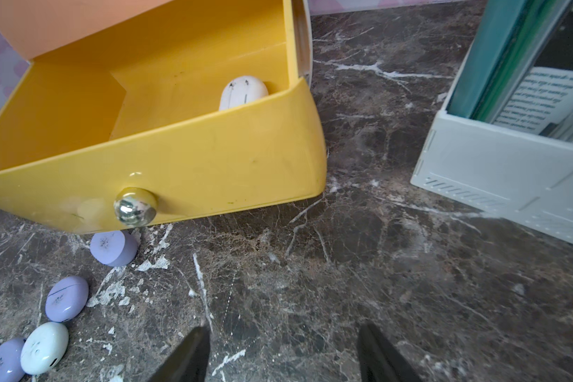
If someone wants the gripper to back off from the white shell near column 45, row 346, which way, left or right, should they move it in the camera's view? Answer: Right.
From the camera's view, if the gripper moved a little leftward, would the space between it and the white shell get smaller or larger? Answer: Smaller.
